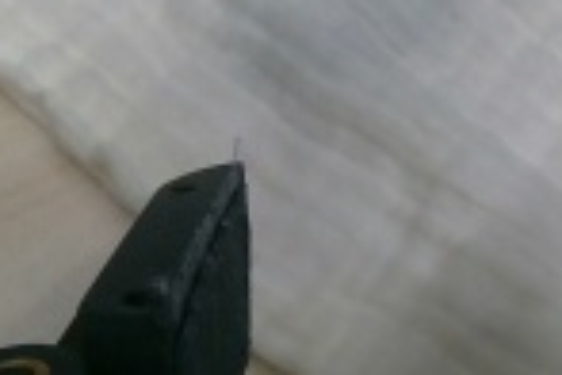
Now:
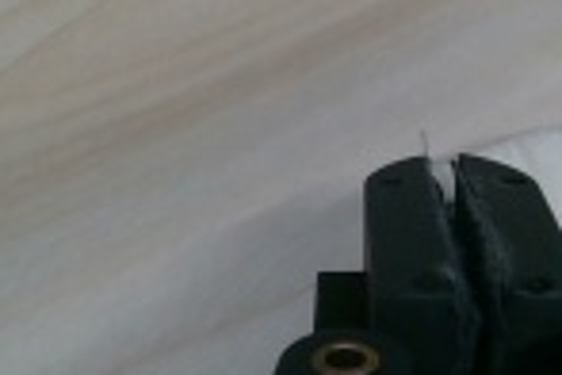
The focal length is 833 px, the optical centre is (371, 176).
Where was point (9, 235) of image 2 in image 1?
out of view
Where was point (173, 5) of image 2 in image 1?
out of view
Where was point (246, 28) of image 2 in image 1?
out of view
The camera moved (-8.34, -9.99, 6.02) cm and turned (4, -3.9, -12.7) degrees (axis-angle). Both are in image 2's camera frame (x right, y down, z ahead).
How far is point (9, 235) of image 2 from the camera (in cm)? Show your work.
In image 1: out of view, so can't triangulate
Estimated depth: about 12.2 cm
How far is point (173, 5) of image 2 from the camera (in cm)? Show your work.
In image 1: out of view, so can't triangulate
Estimated depth: about 14.3 cm
